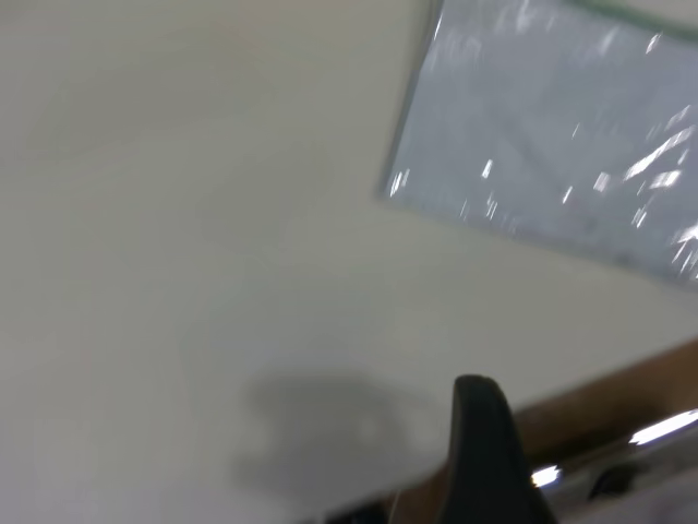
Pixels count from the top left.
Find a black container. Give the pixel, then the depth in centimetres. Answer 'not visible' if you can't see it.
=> not visible
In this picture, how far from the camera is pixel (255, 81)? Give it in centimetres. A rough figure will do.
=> 60 cm
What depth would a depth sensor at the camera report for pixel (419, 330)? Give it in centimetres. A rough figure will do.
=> 57 cm
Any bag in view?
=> yes
